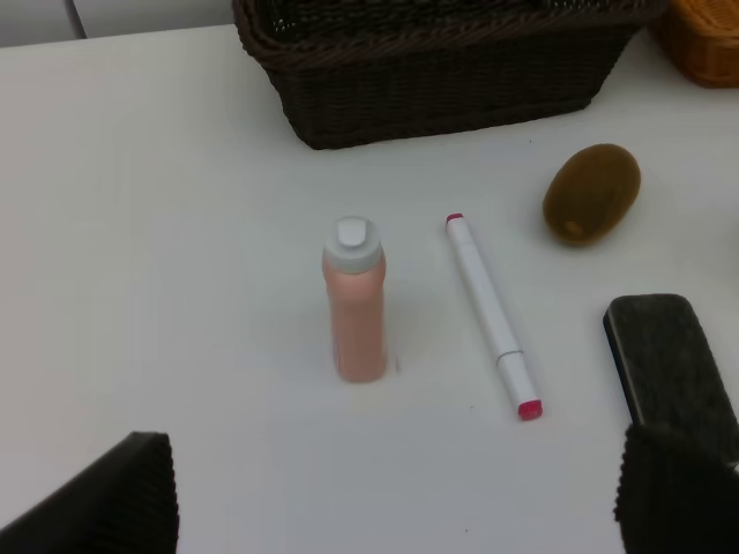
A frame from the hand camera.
**Question:** As seen in the photo, which lies farther from the camera: the bottle @ (x=357, y=312) or the spot at pixel (x=84, y=196)? Reply in plain English.
**Answer:** Of the bottle @ (x=357, y=312) and the spot at pixel (x=84, y=196), the one sitting further away is the spot at pixel (x=84, y=196).

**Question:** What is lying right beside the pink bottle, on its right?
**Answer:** A white marker is lying on the table to the right of the bottle.

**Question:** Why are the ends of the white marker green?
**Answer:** They're not green; they're pinkish red.

**Question:** camera to the spot at pixel (x=663, y=157) distance pls
Reply in plain English.
**Answer:** The camera sees the spot at pixel (x=663, y=157) at a depth of 54.9 centimeters.

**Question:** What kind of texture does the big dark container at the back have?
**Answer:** A woven, wicker-like texture

